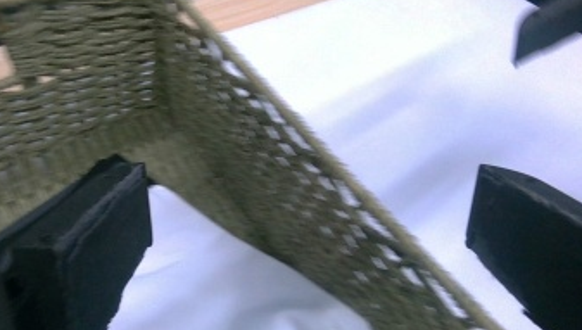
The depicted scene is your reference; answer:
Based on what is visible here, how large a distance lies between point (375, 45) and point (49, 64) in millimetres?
334

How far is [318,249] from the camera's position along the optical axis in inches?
8.38

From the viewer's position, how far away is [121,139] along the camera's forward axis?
28.5cm

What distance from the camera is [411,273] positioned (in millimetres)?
162

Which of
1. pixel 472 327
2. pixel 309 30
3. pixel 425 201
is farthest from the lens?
pixel 309 30

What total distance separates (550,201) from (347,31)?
400mm

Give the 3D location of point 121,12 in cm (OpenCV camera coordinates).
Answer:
(-10.6, -9.5, 22.8)

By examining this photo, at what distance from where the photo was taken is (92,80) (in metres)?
0.25

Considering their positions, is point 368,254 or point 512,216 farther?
point 368,254

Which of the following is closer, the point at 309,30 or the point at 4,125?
the point at 4,125

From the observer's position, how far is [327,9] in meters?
0.46

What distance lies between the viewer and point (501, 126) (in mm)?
389

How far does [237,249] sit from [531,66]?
437 millimetres

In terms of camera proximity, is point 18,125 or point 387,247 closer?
point 387,247

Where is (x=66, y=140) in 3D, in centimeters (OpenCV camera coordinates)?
(-16.6, -1.8, 27.0)

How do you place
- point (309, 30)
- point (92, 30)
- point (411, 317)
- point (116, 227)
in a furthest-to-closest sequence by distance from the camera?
point (309, 30)
point (92, 30)
point (411, 317)
point (116, 227)

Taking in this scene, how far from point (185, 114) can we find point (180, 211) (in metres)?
0.07

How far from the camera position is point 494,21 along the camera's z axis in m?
0.52

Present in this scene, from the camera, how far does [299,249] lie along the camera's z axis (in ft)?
0.76

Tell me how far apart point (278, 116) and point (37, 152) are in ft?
0.63

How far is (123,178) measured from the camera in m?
0.08

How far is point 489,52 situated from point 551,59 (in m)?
0.09

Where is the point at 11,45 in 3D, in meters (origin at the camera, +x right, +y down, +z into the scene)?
(-0.156, -0.067, 0.200)
